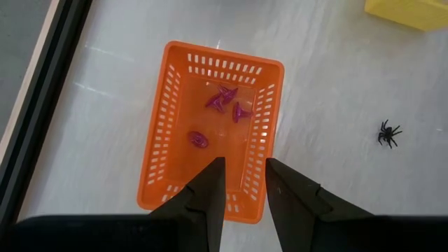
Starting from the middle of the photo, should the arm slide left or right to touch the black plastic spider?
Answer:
right
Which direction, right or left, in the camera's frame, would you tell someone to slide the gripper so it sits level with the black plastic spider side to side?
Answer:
right
